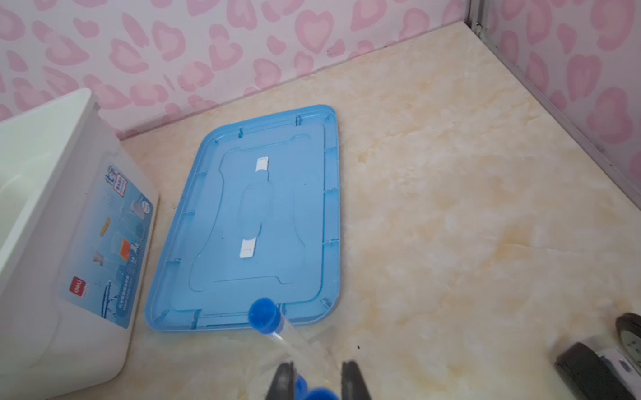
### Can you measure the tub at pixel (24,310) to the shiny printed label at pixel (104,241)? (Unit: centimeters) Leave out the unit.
11.5

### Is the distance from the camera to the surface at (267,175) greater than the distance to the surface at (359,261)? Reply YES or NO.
YES

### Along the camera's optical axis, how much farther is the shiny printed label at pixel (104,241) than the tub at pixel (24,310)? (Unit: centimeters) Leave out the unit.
10.7

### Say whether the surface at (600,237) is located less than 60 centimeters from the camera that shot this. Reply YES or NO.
YES

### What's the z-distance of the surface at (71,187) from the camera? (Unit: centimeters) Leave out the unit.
32.0

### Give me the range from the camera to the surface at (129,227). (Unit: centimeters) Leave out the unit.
39.9

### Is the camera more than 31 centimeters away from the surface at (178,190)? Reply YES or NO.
YES

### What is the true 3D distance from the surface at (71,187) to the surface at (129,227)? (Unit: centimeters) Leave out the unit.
9.3

